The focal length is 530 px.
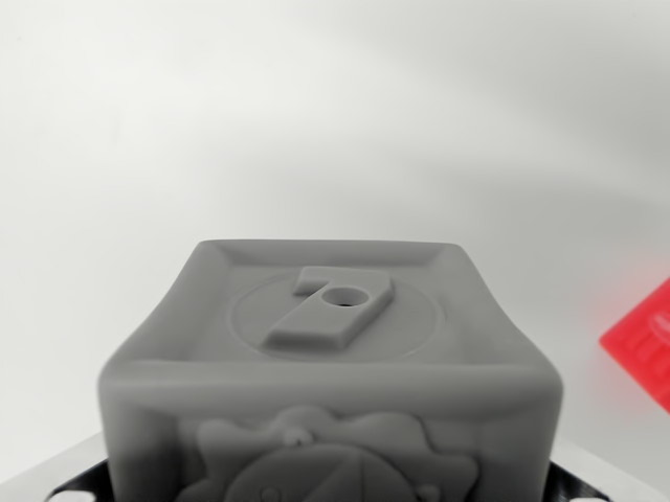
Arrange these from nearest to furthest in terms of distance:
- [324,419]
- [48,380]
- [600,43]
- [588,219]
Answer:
1. [324,419]
2. [600,43]
3. [588,219]
4. [48,380]

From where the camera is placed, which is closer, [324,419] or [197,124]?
[324,419]

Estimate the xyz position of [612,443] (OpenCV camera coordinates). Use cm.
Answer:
(14.3, 10.1, 28.3)

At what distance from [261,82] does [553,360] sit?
196mm

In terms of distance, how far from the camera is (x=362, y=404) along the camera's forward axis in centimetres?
7.0

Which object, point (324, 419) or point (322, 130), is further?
point (322, 130)

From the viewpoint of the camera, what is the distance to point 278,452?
0.071 m

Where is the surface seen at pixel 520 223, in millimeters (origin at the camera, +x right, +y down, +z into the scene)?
(84, -14, 250)

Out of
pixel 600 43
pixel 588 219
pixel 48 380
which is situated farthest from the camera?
pixel 48 380

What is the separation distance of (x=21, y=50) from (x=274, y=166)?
119 millimetres

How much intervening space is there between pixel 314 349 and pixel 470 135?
7.17 inches

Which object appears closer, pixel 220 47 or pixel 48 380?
pixel 220 47

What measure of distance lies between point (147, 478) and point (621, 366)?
231 millimetres

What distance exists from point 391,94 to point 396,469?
191mm

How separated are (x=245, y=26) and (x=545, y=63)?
0.426 feet

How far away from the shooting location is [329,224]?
251 millimetres

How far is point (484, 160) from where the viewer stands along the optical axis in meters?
0.242

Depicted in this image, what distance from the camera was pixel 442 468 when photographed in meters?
0.074

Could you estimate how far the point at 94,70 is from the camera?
23.2 centimetres

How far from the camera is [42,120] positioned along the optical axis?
0.238 meters

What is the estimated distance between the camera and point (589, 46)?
22.8 cm

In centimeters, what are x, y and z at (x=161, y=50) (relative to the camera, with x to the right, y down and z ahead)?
(-7.8, -8.7, 23.0)

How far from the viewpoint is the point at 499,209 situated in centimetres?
24.8
